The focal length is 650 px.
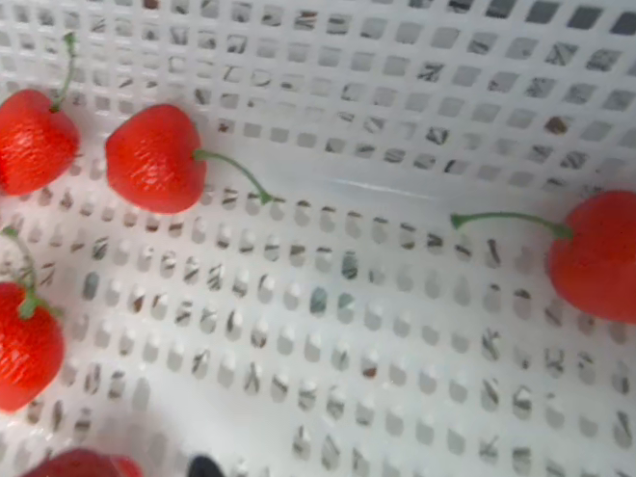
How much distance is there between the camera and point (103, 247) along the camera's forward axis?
26.8 cm

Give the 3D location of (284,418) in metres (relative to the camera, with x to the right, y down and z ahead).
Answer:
(-0.014, 0.060, 0.259)

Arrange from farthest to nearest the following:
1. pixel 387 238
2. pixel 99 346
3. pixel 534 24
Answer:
1. pixel 387 238
2. pixel 99 346
3. pixel 534 24

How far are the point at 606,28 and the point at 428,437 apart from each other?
0.439ft

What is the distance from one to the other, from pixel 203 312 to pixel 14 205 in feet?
0.298

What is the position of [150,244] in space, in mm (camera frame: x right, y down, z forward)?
(-66, 4, 268)

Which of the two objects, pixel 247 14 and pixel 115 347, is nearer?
pixel 247 14

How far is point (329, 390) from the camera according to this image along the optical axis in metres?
0.265

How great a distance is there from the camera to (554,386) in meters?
0.277

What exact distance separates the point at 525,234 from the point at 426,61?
0.087m

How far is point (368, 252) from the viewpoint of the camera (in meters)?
0.279

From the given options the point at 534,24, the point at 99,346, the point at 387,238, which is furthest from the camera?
the point at 387,238

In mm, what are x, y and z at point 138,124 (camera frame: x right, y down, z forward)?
(-67, -40, 249)

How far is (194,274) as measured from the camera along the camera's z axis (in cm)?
26.9

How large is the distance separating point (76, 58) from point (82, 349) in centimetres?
10.8

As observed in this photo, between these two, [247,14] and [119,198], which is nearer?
[247,14]

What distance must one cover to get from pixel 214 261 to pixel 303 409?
0.058m

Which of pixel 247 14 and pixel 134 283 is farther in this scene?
pixel 134 283

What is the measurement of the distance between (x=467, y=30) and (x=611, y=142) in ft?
0.200

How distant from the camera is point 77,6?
0.213m

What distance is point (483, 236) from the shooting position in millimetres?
284

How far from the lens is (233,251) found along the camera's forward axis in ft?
0.892

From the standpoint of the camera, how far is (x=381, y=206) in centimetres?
28.3
